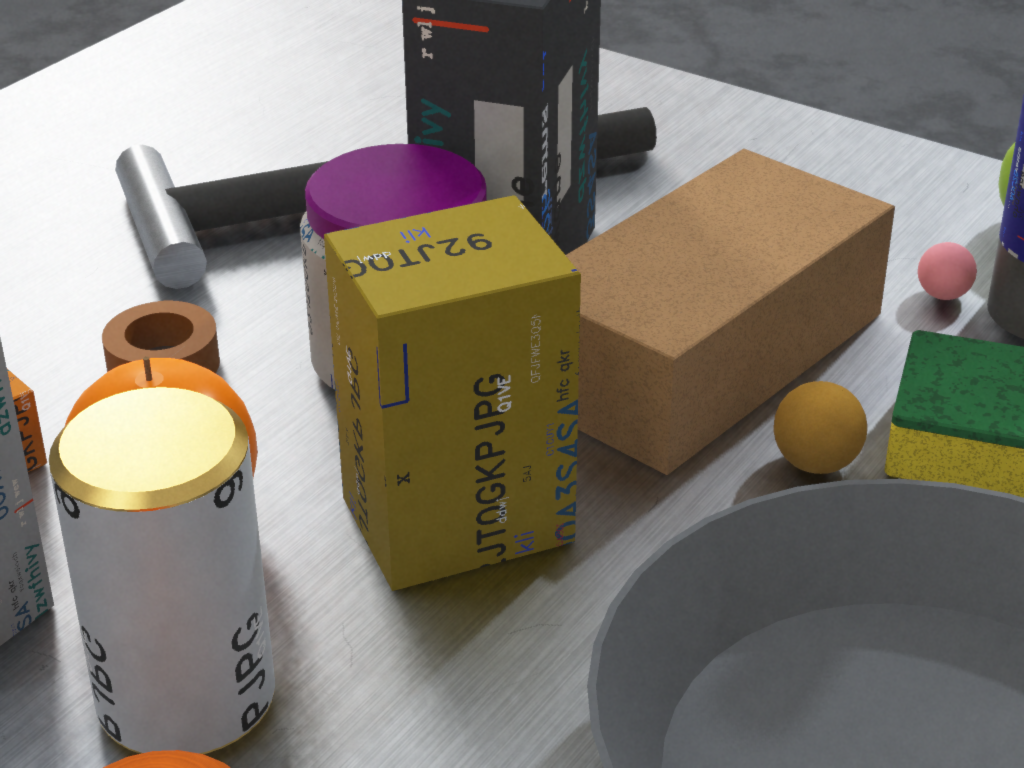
Query: Roughly how much farther back than pixel (837, 757) is the box at (720, 302)? A rough figure will do.
Result: 14 cm.
Query: Now find how far the ball at (820, 427) is from the box at (720, 302). A rough figure will do.
Result: 7 cm.
Query: Estimate the distance between the camera and the ball at (820, 427). A rough figure will do.
Result: 76 cm.
Query: Any idea how far pixel (835, 309) is from pixel (459, 501)? A rough figure will do.
Result: 23 cm.
